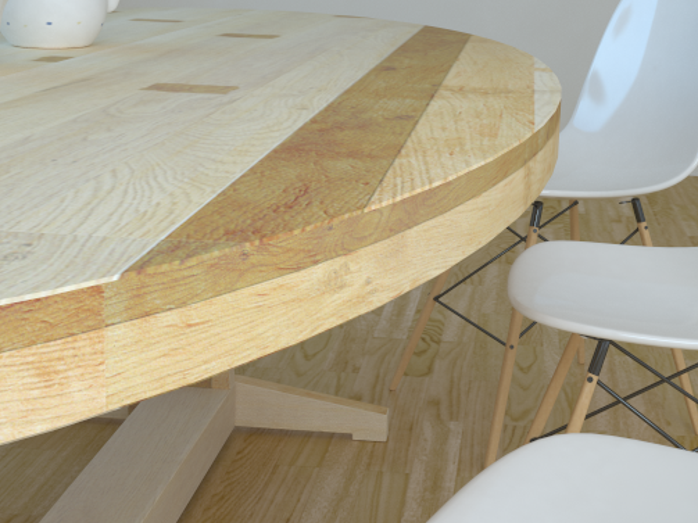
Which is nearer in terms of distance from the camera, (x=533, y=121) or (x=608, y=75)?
(x=533, y=121)

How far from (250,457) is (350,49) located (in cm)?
78

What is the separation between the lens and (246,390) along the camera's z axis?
2233mm

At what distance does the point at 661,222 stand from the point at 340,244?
131 inches

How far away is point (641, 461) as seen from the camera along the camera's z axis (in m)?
1.02

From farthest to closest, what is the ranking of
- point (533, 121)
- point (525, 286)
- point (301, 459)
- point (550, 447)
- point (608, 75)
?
1. point (608, 75)
2. point (301, 459)
3. point (525, 286)
4. point (533, 121)
5. point (550, 447)

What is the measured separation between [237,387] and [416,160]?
1381mm

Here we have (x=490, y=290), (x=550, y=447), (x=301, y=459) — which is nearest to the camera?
(x=550, y=447)

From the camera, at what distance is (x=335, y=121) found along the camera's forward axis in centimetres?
108

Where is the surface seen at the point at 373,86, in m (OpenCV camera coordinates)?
(0.03, -0.19, 1.33)

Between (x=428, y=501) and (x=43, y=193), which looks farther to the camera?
(x=428, y=501)

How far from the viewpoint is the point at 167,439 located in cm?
199

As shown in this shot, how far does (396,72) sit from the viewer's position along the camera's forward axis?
1461mm

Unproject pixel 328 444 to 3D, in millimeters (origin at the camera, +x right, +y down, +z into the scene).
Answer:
(-35, 320, 2211)

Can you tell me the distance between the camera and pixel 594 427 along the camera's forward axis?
2.29m

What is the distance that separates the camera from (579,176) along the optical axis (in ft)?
7.56

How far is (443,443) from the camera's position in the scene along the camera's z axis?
2220 millimetres

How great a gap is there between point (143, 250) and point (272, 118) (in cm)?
46

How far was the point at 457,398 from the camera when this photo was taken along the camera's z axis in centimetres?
243

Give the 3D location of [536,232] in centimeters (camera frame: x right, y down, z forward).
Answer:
(33, -5, 212)

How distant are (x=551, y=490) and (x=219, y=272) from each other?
1.42ft

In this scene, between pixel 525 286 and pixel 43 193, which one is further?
pixel 525 286

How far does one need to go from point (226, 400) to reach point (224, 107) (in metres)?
1.10
